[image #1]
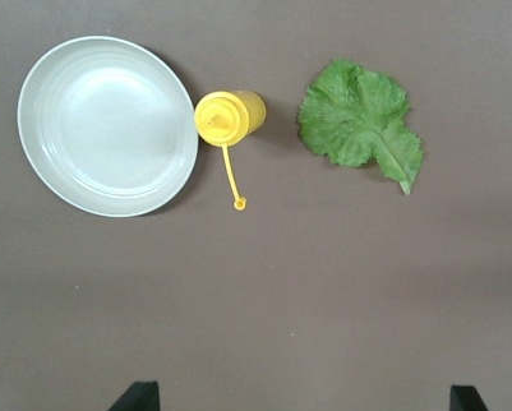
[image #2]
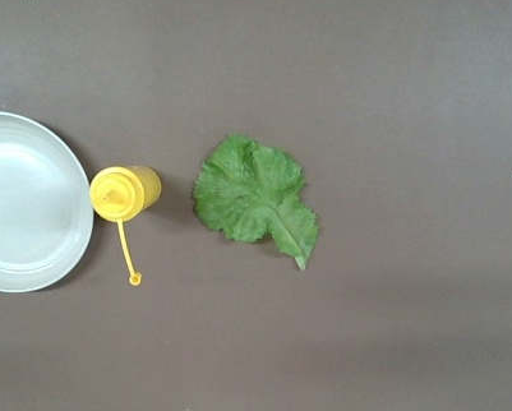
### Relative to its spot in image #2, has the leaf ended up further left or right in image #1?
Right

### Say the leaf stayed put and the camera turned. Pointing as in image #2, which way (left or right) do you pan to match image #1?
Left

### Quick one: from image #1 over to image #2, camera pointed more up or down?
Up

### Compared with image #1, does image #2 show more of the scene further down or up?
Up

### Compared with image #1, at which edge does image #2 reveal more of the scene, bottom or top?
Top

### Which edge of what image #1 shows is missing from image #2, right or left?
Left

